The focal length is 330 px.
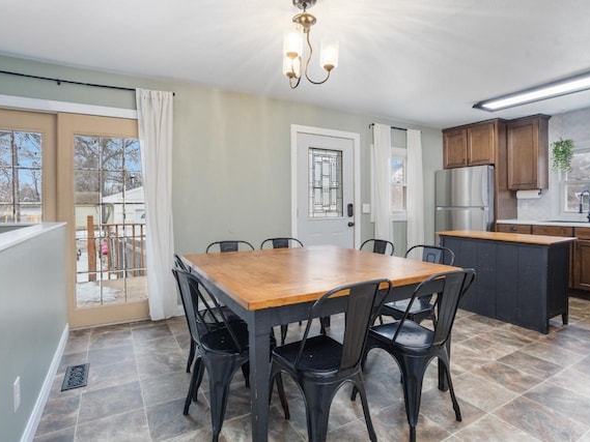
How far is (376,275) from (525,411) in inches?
46.2

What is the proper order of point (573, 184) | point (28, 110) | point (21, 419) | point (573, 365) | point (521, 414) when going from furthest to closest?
point (573, 184), point (28, 110), point (573, 365), point (521, 414), point (21, 419)

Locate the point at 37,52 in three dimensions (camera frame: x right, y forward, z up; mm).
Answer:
(-2185, 2782, 1436)

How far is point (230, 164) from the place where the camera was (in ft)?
12.5

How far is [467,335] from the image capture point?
9.81 feet

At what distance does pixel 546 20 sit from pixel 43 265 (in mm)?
3882

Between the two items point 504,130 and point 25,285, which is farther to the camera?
point 504,130

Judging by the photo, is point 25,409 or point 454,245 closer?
point 25,409

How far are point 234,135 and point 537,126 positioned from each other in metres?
4.30

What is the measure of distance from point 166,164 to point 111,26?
4.13 feet

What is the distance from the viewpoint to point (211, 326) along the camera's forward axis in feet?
6.51

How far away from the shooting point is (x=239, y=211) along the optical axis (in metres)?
3.87

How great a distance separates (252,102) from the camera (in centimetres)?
393

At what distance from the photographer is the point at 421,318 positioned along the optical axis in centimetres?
223

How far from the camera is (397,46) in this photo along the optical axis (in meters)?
2.80

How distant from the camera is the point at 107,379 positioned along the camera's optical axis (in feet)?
7.39

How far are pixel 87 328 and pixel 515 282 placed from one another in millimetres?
4141

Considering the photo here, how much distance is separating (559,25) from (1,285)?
3.78m

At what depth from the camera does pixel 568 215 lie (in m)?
4.84

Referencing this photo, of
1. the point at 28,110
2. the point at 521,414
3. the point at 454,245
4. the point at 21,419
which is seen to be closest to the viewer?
the point at 21,419

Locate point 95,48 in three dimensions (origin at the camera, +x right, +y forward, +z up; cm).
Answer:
(-167, 275, 145)

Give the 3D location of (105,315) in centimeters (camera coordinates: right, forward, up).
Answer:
(-189, 326, -94)

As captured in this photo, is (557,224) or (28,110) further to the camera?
(557,224)
